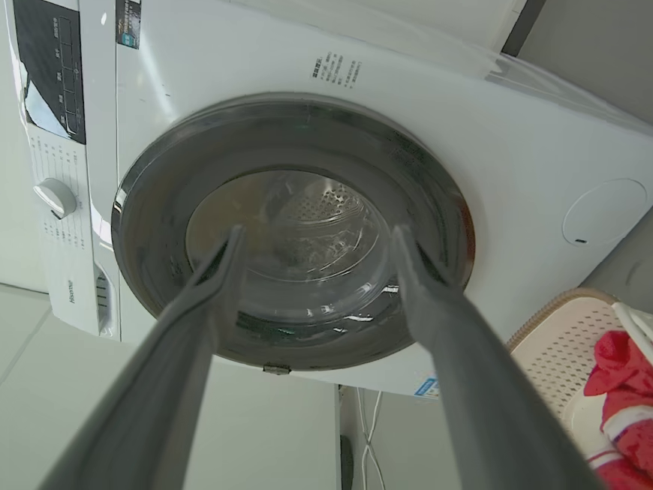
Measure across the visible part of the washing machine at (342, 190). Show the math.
True size: about 82.1 cm
Edge pixels: (22, 124), (613, 247)
Size in the image = sqrt((613 - 22)^2 + (247 - 124)^2) = 604 px
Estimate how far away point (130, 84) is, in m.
0.405
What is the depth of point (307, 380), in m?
1.485
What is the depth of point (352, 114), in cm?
37.5
